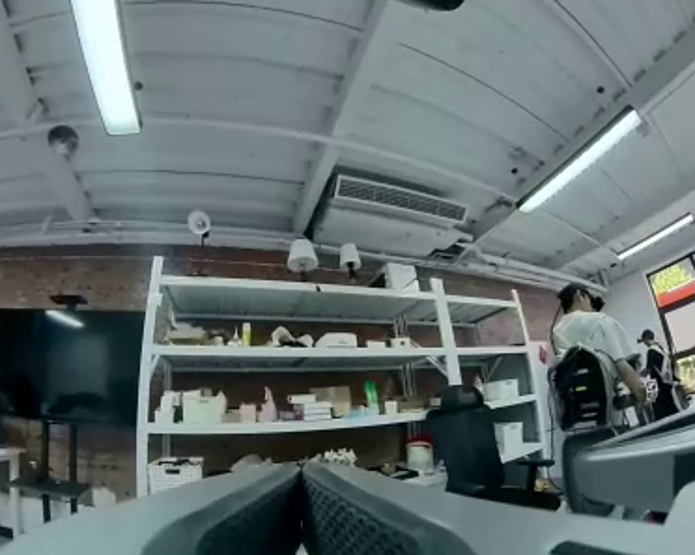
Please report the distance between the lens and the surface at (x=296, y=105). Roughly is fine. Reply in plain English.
I'd estimate 1.7 m.
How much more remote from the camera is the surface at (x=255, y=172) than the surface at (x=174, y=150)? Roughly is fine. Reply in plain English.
By about 0.4 m.
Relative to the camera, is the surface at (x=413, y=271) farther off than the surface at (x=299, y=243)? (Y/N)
Y
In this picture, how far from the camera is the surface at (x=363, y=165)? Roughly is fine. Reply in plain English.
Roughly 2.3 m.
